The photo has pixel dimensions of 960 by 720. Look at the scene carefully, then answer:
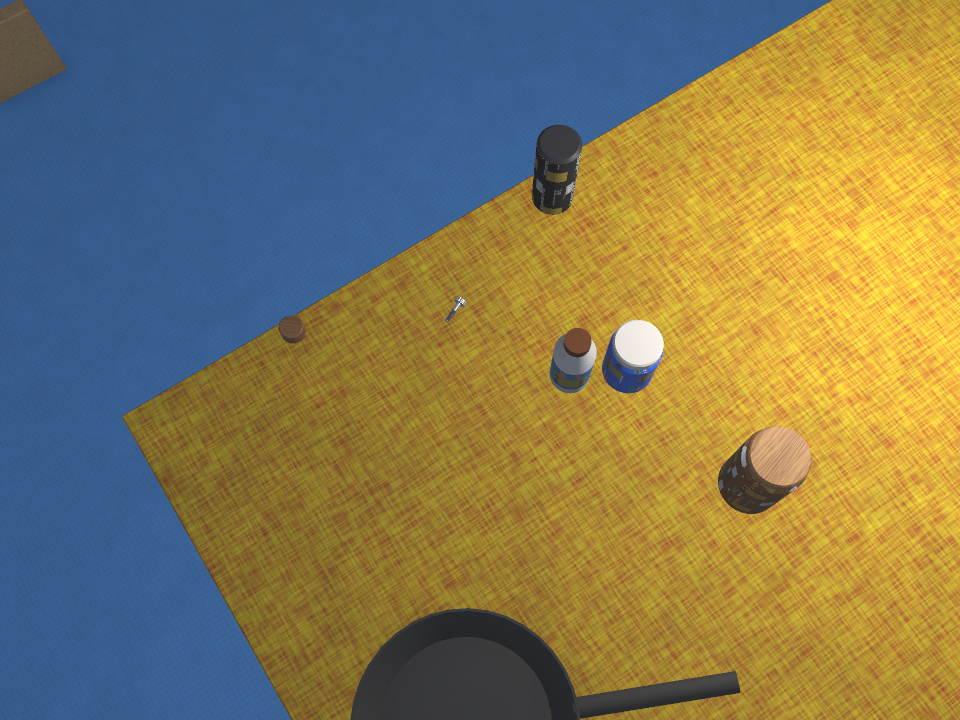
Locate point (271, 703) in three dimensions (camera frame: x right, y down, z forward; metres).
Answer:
(-0.394, 0.650, 1.933)

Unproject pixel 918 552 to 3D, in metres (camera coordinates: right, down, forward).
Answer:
(0.499, 0.219, 1.163)

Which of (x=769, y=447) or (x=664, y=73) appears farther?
(x=664, y=73)

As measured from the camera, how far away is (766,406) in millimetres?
1220

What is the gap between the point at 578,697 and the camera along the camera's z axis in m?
1.077

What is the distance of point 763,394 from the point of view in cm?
122.5

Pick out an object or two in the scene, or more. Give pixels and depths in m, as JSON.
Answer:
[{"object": "can", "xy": [556, 169], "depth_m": 1.192}, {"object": "bottle", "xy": [572, 361], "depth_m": 1.138}]

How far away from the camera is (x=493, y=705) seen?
1.106 meters

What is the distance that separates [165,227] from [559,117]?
92.1 cm

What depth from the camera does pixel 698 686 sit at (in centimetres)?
105.1

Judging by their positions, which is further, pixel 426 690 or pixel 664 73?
pixel 664 73

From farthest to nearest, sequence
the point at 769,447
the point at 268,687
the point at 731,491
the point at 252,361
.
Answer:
the point at 268,687 → the point at 252,361 → the point at 731,491 → the point at 769,447

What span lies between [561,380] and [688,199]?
31.1 cm

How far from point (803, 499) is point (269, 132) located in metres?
1.592

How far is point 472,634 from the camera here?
44.35 inches

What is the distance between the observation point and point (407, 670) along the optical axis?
1118mm

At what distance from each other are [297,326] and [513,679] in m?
0.480

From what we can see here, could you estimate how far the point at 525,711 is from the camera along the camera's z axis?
1.104 m
